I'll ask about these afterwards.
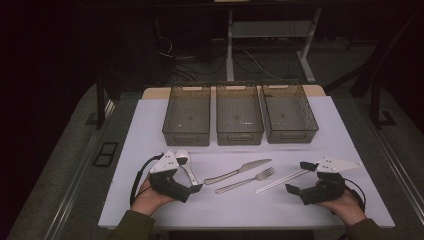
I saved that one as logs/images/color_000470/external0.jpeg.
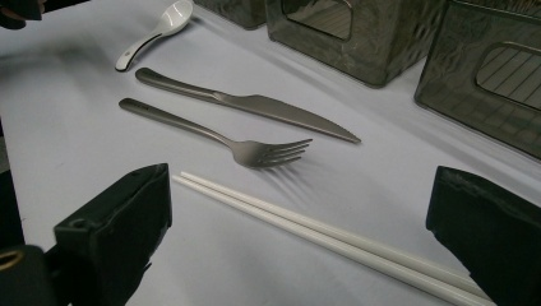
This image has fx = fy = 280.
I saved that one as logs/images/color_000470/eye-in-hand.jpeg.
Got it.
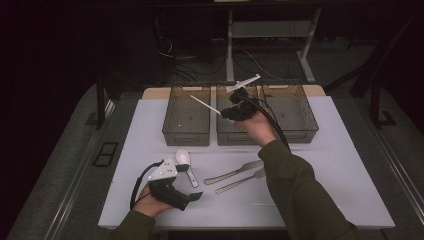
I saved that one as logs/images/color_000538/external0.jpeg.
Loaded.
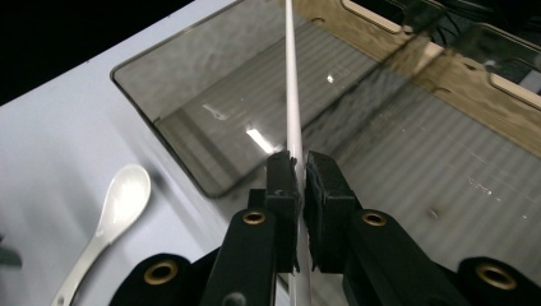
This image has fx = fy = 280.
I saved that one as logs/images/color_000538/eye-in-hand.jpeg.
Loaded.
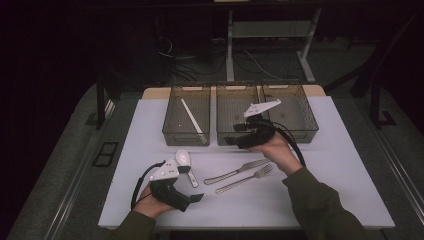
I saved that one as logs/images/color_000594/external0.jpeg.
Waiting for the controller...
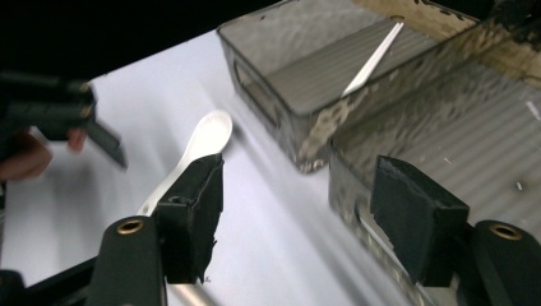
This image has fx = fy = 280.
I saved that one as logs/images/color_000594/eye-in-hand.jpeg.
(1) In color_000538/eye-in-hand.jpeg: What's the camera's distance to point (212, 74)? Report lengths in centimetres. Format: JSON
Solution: {"value_cm": 31.1}
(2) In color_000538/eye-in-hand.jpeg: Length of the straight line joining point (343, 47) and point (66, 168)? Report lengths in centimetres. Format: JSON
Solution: {"value_cm": 33.2}
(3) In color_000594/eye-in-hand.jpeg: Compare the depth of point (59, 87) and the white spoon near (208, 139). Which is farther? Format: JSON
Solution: {"value": "white spoon near (208, 139)"}
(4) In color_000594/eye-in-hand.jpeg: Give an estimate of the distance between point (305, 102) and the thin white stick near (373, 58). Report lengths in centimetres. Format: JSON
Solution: {"value_cm": 10.6}
